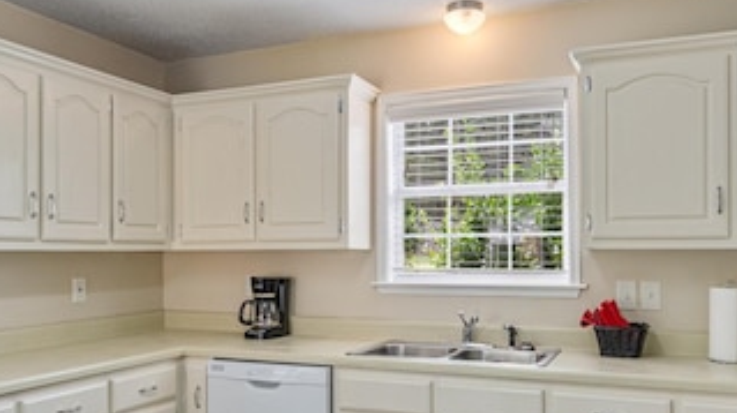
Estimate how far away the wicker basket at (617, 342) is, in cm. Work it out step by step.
Edges: (593, 334), (648, 334)
Actual size ≈ 22.8 cm
Size in the image = 648 - 593 = 55 px
Focal length ≈ 690 px
Depth = focal length * actual size / size in the image = 690 * 22.8 / 55 = 286.0 cm
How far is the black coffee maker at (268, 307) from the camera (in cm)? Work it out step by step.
Edges: (264, 275), (264, 339)
Actual size ≈ 33.4 cm
Size in the image = 339 - 275 = 64 px
Depth = focal length * actual size / size in the image = 690 * 33.4 / 64 = 360.1 cm
